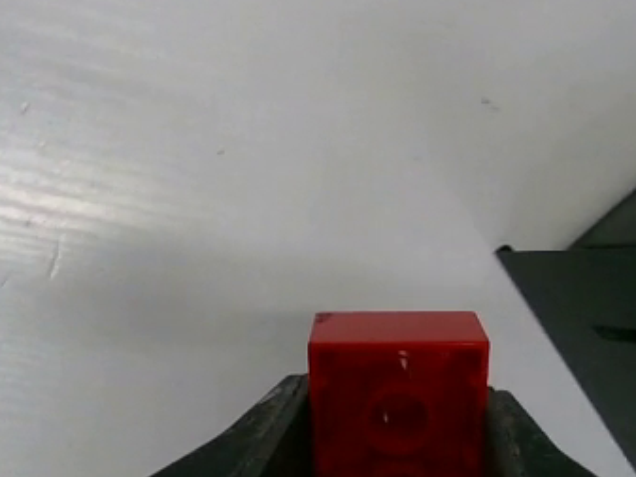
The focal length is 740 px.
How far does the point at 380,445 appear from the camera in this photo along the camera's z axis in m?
0.13

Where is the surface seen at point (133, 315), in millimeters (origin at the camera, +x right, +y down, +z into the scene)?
(-54, 23, 227)

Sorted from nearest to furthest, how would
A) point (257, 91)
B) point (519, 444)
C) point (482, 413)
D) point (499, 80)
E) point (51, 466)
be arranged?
1. point (519, 444)
2. point (482, 413)
3. point (51, 466)
4. point (257, 91)
5. point (499, 80)

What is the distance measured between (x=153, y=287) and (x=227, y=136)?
51 mm

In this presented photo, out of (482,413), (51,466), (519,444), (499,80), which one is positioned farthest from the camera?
(499,80)

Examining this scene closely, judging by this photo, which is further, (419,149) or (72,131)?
(419,149)

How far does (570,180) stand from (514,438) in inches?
7.22

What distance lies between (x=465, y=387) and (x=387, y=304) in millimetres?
121

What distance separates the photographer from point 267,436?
11.0 cm

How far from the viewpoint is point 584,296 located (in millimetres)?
228

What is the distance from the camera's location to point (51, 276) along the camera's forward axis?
222mm

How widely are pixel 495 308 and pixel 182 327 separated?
10.7cm

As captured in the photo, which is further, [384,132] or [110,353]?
[384,132]

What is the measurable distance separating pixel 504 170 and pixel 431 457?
153 millimetres

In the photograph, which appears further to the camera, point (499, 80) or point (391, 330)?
point (499, 80)

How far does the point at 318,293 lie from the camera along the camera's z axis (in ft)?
0.79

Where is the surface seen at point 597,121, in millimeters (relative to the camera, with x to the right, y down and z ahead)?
(105, -44, 272)

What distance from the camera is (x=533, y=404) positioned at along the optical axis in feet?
0.86

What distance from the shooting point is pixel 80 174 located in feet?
0.74

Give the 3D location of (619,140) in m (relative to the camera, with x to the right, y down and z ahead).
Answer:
(0.115, -0.038, 0.275)

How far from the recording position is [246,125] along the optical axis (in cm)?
23.8

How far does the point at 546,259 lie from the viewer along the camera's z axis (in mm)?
234

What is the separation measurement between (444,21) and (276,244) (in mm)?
96
